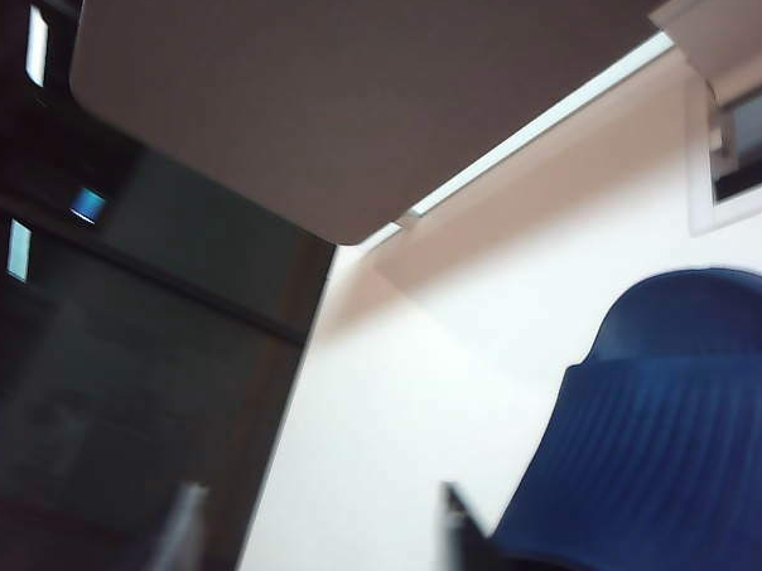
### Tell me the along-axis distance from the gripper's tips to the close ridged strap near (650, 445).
63 millimetres

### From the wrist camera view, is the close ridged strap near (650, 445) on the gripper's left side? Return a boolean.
false

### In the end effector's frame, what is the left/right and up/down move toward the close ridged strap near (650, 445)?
right 93 millimetres; down 59 millimetres

